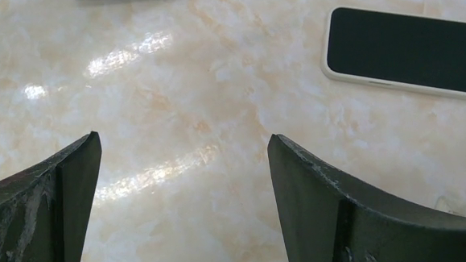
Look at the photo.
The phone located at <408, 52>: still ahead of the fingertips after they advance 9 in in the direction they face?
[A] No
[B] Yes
A
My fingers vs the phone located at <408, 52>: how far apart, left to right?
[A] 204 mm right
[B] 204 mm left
A
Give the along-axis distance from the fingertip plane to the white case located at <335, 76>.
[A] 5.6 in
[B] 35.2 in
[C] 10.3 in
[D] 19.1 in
A
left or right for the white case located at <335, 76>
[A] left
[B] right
B
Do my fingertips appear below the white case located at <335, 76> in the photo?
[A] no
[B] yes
B
